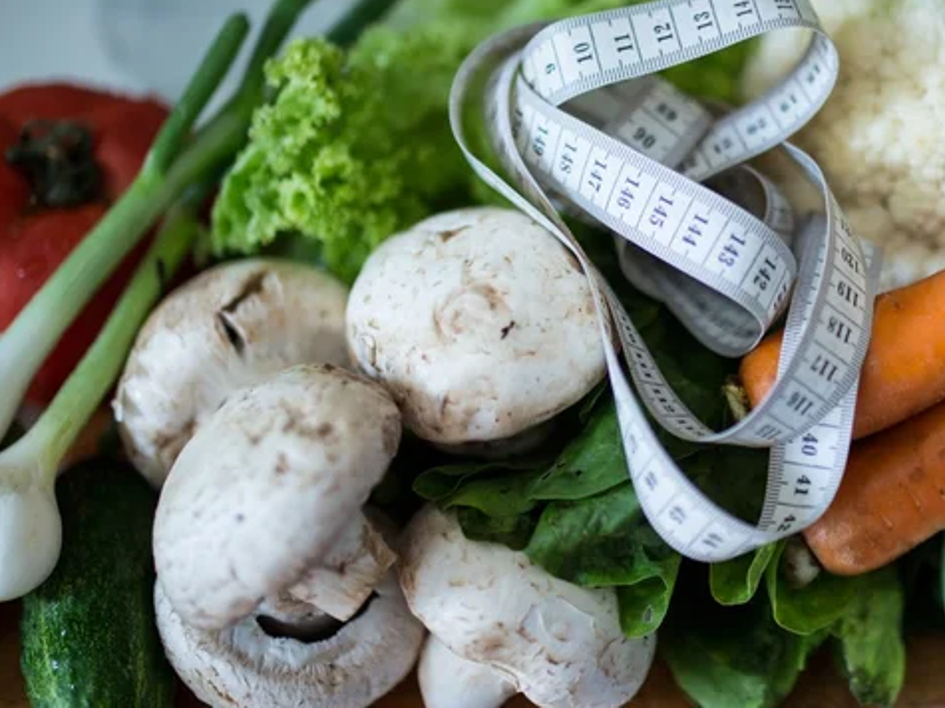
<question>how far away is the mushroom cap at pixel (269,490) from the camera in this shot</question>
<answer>about 38.5 centimeters</answer>
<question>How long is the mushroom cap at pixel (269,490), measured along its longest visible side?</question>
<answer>about 6.7 centimeters</answer>
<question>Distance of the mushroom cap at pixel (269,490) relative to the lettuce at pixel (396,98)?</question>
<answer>about 14.3 centimeters</answer>
